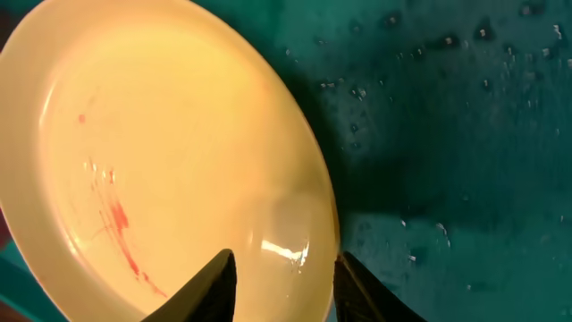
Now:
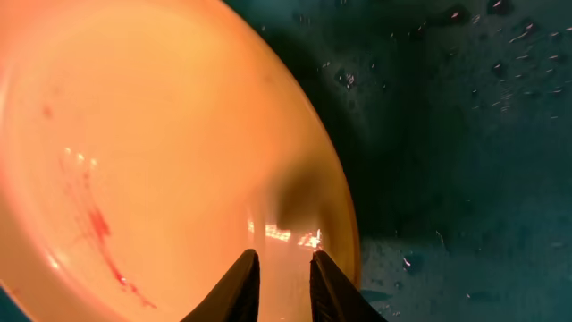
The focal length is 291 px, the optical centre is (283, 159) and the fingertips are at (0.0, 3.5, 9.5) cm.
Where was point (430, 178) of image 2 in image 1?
[432, 177]
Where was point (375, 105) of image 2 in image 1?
[384, 115]
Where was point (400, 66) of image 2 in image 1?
[404, 82]
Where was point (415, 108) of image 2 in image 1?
[417, 117]
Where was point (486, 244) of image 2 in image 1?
[484, 238]
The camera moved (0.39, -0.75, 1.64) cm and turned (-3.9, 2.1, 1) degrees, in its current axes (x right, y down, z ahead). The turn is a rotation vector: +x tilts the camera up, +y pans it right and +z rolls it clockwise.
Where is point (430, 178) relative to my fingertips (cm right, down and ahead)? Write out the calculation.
Same point in image 1: (432, 177)
Lens distortion: small
Without the rotation = (432, 177) rotated by (3.9, -2.1, -1) degrees = (419, 155)
Parallax in y = 155 − 178 = -23 px
Pixels from centre = 155 − 159 = -4 px
Depth = (focal length × move down − pixels from centre × move ahead) ÷ parallax = (291 × (-0.75) − (-4) × 1.64) ÷ (-23) = (-218.25 − (-6.56)) ÷ (-23) = -211.69 ÷ (-23) = 9.2 cm
Right of the camera = (x − centre x) × depth ÷ focal length = (430 − 283) × 9.2 ÷ 291 = 4.6 cm
Down from the camera = (y − centre y) × depth ÷ focal length = (178 − 159) × 9.2 ÷ 291 = 0.6 cm
From the fingertips = (right, down, depth) − fingertips = (4.6, 0.6, 9.2) − (0.0, 3.5, 9.5) = (4.6, -2.9, -0.3) cm
Is that point where the fingertips would close? no
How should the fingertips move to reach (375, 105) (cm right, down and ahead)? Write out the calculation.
Same point in image 1: (384, 115)
Lens distortion: small, but the parallax is too slight for a reliable depth
Depth ≈ 9.2 cm
Right of the camera = (x − centre x) × depth ÷ focal length = (375 − 283) × 9.2 ÷ 291 = 2.9 cm
Down from the camera = (y − centre y) × depth ÷ focal length = (105 − 159) × 9.2 ÷ 291 = -1.7 cm
From the fingertips = (right, down, depth) − fingertips = (2.9, -1.7, 9.2) − (0.0, 3.5, 9.5) = (2.9, -5.2, -0.3) cm
Is that point where the fingertips would close? no
